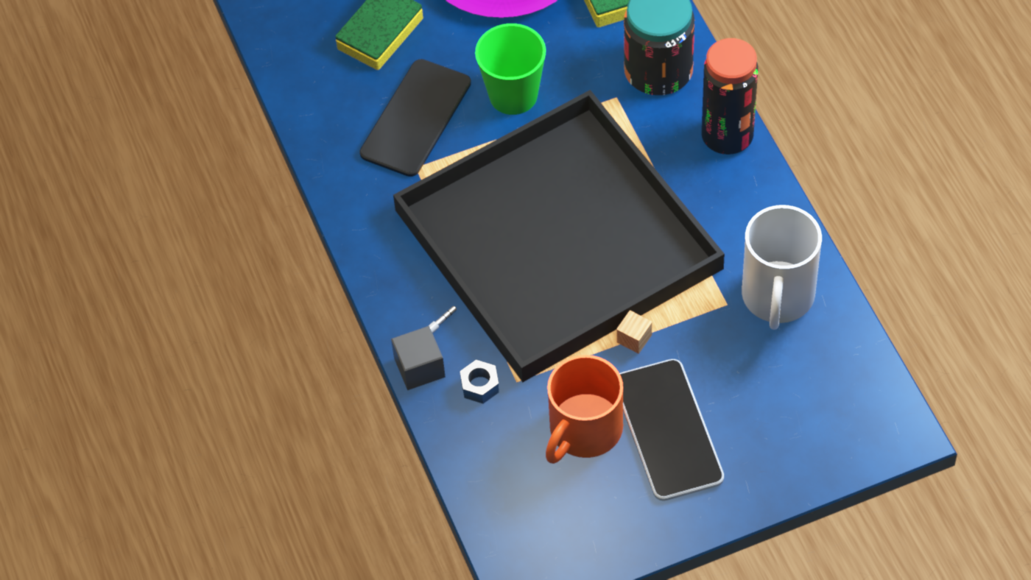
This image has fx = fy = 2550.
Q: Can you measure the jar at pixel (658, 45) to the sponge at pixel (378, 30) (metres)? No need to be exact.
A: 0.3
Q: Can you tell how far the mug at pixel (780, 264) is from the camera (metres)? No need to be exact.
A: 2.8
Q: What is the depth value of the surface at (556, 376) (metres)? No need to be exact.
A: 2.7
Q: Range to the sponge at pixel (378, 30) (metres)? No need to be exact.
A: 3.0
